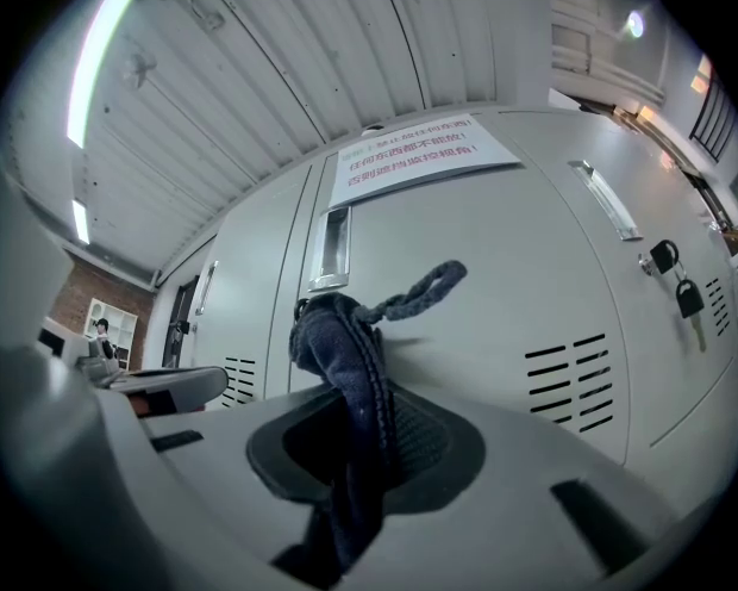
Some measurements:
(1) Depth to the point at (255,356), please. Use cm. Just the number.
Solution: 16.6
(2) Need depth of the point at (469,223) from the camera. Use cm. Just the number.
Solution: 13.0
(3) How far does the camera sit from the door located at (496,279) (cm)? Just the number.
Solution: 11.0
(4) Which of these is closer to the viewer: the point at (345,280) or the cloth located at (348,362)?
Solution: cloth located at (348,362)
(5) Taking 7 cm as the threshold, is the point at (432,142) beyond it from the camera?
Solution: Yes.
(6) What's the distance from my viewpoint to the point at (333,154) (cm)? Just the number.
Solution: 25.5
